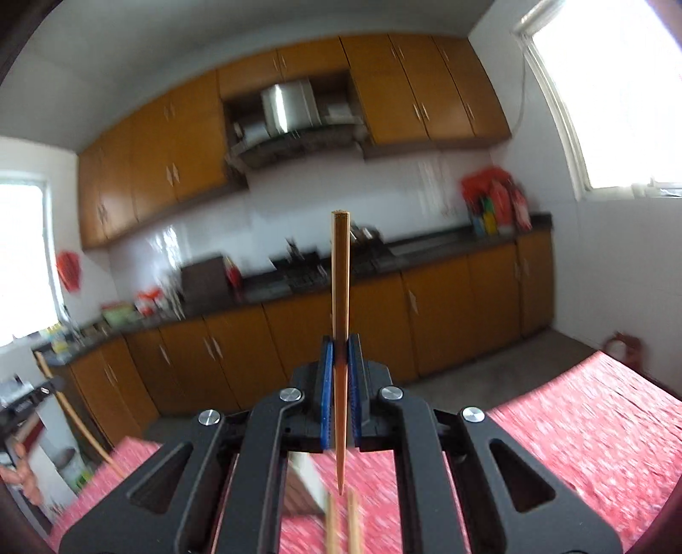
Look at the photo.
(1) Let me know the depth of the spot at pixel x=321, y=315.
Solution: approximately 1.40 m
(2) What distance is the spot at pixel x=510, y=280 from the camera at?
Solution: approximately 1.41 m
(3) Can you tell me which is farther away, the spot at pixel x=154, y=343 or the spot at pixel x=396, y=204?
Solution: the spot at pixel x=396, y=204
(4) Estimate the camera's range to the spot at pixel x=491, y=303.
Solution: approximately 1.43 m
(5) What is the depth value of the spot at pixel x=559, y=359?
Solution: approximately 1.17 m
